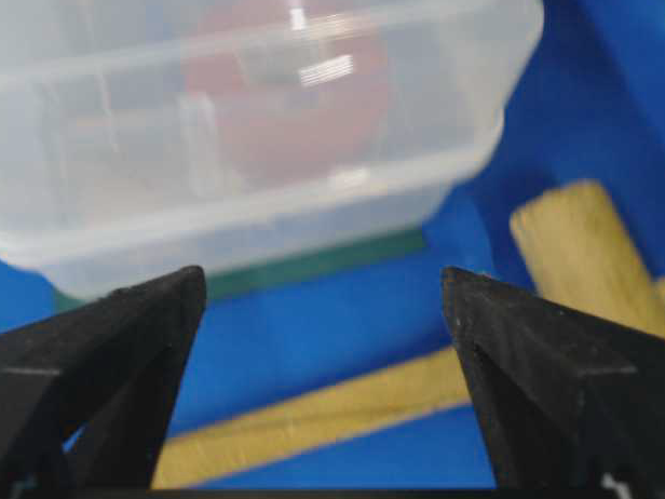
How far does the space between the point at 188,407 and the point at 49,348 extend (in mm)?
191

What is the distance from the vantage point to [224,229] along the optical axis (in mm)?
246

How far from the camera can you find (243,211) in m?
0.240

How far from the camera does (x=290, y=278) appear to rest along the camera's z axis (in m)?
0.308

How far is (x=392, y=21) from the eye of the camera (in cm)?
22.9

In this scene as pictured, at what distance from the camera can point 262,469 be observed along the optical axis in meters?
0.277

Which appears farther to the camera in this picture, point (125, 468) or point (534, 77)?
point (534, 77)

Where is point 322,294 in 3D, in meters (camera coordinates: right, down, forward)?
(-0.004, 0.020, 0.306)

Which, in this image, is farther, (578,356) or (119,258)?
(119,258)

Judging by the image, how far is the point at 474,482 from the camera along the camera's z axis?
278 mm

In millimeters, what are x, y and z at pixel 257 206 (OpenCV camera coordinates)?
(-26, -15, 241)

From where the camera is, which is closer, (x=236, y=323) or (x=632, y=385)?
(x=632, y=385)

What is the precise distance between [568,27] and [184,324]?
304mm

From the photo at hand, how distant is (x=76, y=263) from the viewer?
0.236 metres

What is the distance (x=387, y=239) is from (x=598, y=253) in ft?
0.301

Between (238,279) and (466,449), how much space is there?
0.392 ft

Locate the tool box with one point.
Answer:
(240,129)

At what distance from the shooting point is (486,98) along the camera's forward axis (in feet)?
0.813
